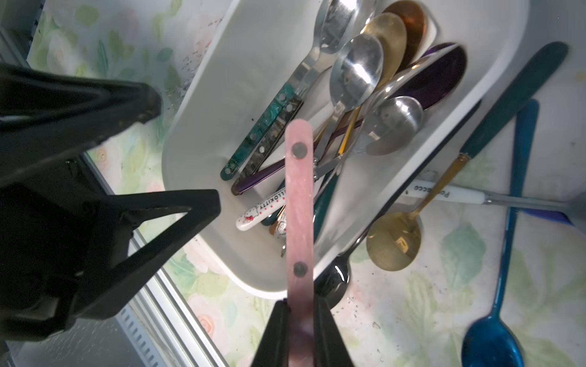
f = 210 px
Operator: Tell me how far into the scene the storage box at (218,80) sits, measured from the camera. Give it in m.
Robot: Maybe 0.173 metres.
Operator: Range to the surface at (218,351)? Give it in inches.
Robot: About 10.4 inches from the camera.
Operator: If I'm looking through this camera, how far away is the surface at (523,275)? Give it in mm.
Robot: Around 156 millimetres.
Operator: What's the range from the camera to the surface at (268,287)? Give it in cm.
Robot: Somewhere near 15.3 centimetres.
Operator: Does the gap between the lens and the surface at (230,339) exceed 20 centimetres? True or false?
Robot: True
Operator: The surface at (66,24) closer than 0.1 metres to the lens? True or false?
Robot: False
